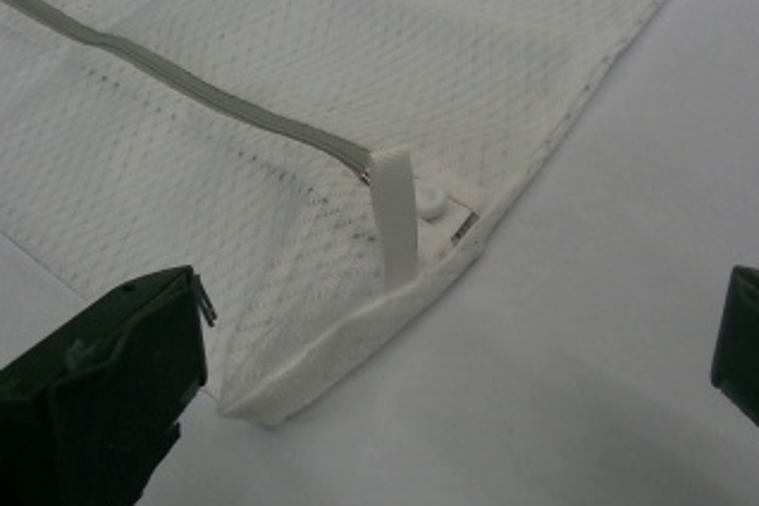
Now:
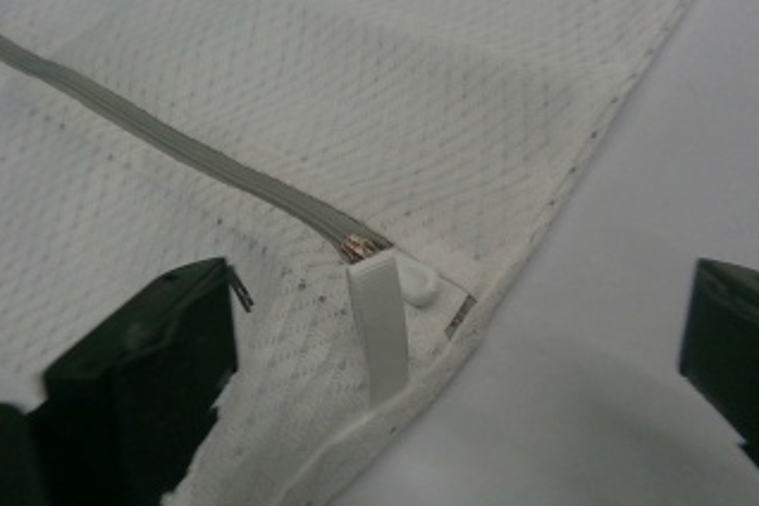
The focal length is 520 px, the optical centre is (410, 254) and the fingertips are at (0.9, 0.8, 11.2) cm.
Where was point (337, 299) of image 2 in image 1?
[357, 209]
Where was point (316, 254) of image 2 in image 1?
[339, 177]
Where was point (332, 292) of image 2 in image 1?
[353, 204]
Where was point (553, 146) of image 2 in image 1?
[550, 97]
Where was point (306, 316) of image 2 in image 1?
[330, 221]
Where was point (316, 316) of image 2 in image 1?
[338, 221]
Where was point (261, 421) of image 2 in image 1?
[288, 300]
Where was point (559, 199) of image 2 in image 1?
[555, 139]
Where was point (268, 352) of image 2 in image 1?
[296, 248]
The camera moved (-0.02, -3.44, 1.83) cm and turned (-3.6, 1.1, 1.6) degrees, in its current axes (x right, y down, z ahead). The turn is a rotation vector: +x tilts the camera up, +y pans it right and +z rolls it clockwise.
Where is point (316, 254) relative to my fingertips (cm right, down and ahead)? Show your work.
Match in image 1: (339, 177)
Lens distortion: small
Corrected for the turn = (339, 177) rotated by (3.6, -1.1, -1.6) degrees = (325, 145)
Shift in y = 145 - 254 = -109 px
Pixels from centre = 145 - 254 = -109 px
Depth = (focal length × move down - pixels from centre × move ahead) / shift = (520 × (-3.44) - (-109) × 1.83) / (-109) = (-1788.8 - (-199.47)) / (-109) = -1589.33 / (-109) = 14.6 cm
Right of the camera = (x - centre x) × depth / focal length = (316 - 410) × 14.6 / 520 = -2.6 cm
Down from the camera = (y - centre y) × depth / focal length = (254 - 254) × 14.6 / 520 = 0.0 cm
From the fingertips = (right, down, depth) - fingertips = (-2.6, 0.0, 14.6) - (0.9, 0.8, 11.2) = (-3.5, -0.8, 3.4) cm
Between the fingers? no
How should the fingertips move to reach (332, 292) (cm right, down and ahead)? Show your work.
Match in image 1: (353, 204)
Lens distortion: small
Corrected for the turn = (353, 204) rotated by (3.6, -1.1, -1.6) degrees = (341, 172)
Shift in y = 172 - 292 = -120 px
Pixels from centre = 172 - 254 = -82 px
Depth = (focal length × move down - pixels from centre × move ahead) / shift = (520 × (-3.44) - (-82) × 1.83) / (-120) = (-1788.8 - (-150.06)) / (-120) = -1638.74 / (-120) = 13.7 cm
Right of the camera = (x - centre x) × depth / focal length = (332 - 410) × 13.7 / 520 = -2.1 cm
Down from the camera = (y - centre y) × depth / focal length = (292 - 254) × 13.7 / 520 = 1.0 cm
From the fingertips = (right, down, depth) - fingertips = (-2.1, 1.0, 13.7) - (0.9, 0.8, 11.2) = (-3.0, 0.2, 2.5) cm
Between the fingers? no
